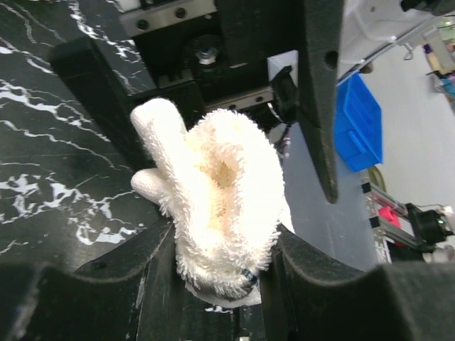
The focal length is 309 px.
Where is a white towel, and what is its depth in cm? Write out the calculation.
Pixel: (222, 192)
Edge pixels: (172, 218), (279, 161)
Span in the image = √((279 − 172)² + (218 − 161)²) = 121 px
True span ≈ 4.6 cm
Distance from the camera = focal length × true span ÷ span in the image = 309 × 4.6 ÷ 121 = 11.7 cm
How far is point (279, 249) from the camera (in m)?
0.093
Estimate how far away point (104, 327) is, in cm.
5.8
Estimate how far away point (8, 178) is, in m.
0.291
